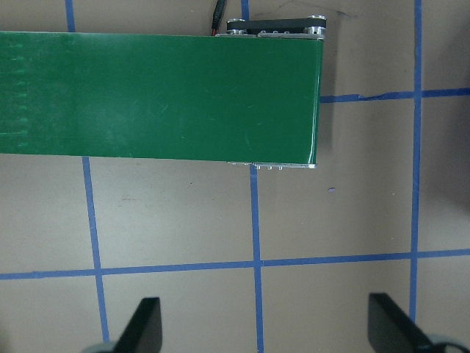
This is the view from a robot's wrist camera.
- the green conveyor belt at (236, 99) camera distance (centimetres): 41.8
